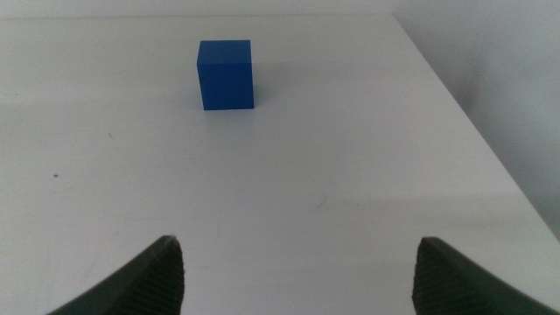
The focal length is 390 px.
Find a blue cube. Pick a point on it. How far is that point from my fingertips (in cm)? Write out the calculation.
Where the fingertips would meet: pixel (298, 266), depth ≈ 11.9 cm
Blue cube: pixel (226, 74), depth ≈ 37.1 cm
Forward = object depth - fingertip depth = 37.1 - 11.9 = 25.2 cm
Right of the fingertips ≈ -5.2 cm
Down from the fingertips ≈ -11.2 cm
Straight-line distance = √(forward² + right² + down²) = √(25.2² + (-5.2)² + (-11.2)²) = 28.1 cm
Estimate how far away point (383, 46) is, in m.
0.512
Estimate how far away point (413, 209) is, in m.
0.288
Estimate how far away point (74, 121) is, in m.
0.380
